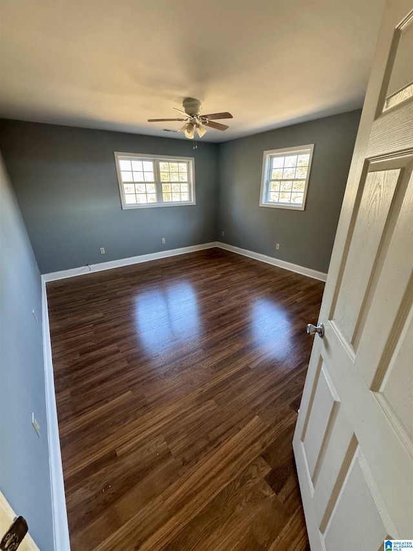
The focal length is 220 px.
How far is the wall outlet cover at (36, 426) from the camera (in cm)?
114.3
